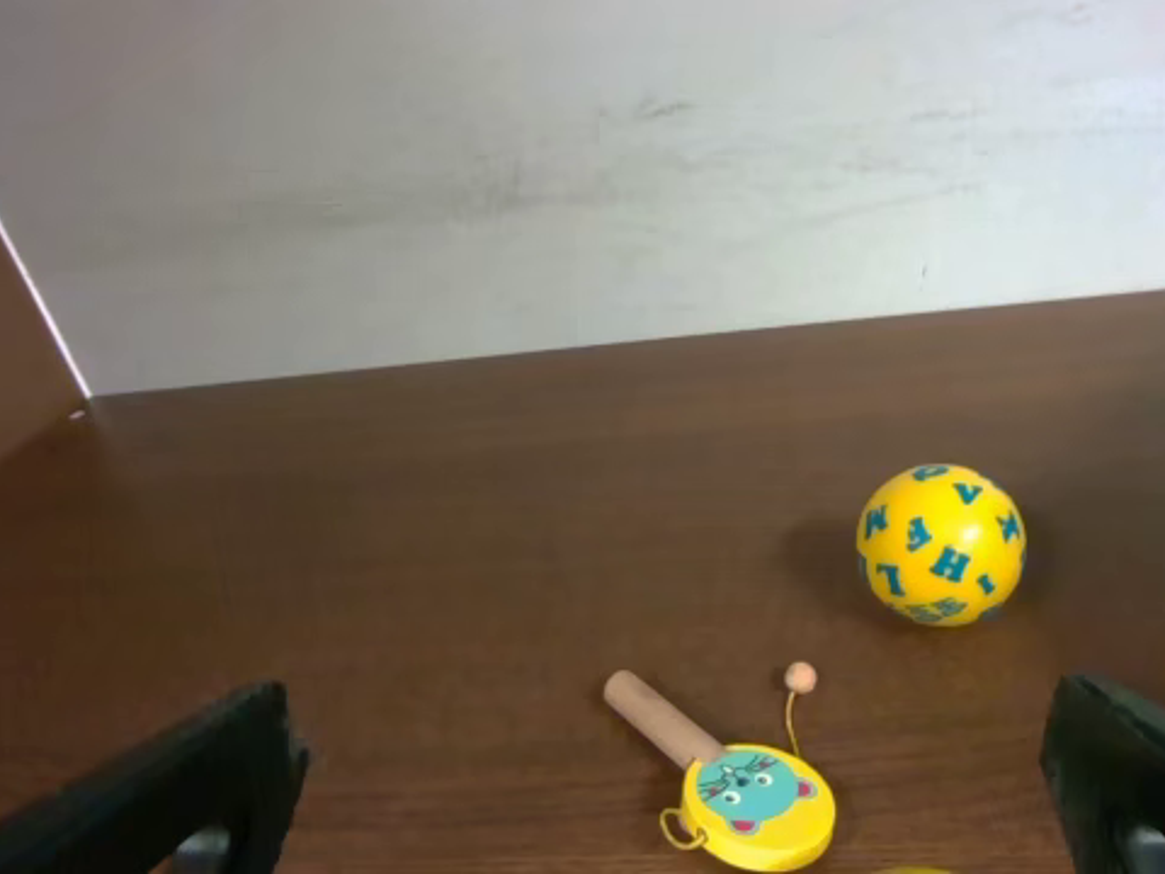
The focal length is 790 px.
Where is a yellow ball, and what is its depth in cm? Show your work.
Pixel: (938, 537)
Edges: (857, 545), (1025, 545)
Apparent size = 1025 - 857 = 168 px
Real size ≈ 6.7 cm
Distance from the camera = focal length · real size / apparent size = 790 · 6.7 / 168 = 31.5 cm
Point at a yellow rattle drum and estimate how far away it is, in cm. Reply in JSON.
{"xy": [756, 814], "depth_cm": 25.2}
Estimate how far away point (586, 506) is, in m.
0.453
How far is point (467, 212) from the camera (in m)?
0.604
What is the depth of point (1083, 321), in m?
0.579
